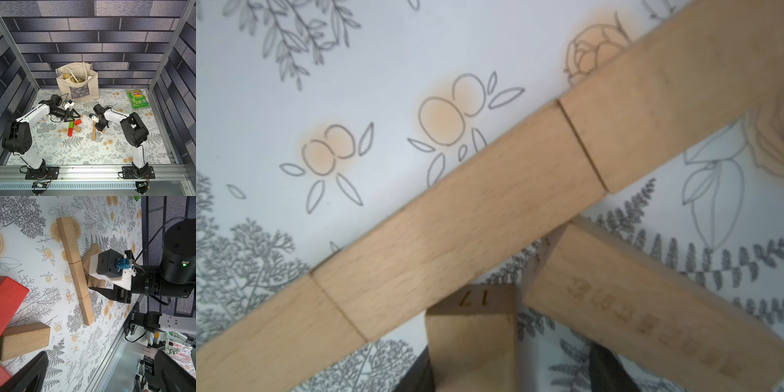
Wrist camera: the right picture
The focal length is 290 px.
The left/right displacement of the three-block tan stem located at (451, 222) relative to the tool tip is 15 mm left.
